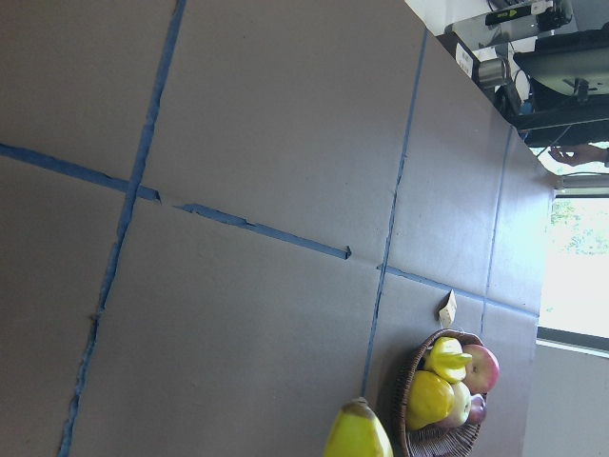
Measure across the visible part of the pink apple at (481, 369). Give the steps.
Physical size ≈ 7.8 cm
Opposite edges: (480, 345), (482, 392)
Apparent size = sqrt((482 - 480)^2 + (392 - 345)^2) = 47 px
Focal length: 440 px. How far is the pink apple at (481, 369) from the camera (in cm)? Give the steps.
Distance = focal length * physical size / apparent size = 440 * 7.8 / 47 = 73.0 cm
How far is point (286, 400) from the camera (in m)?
0.516
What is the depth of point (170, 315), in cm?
40.2
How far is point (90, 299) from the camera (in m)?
0.350
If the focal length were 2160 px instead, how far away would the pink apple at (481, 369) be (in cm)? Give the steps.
Distance = focal length * physical size / apparent size = 2160 * 7.8 / 47 = 358.5 cm
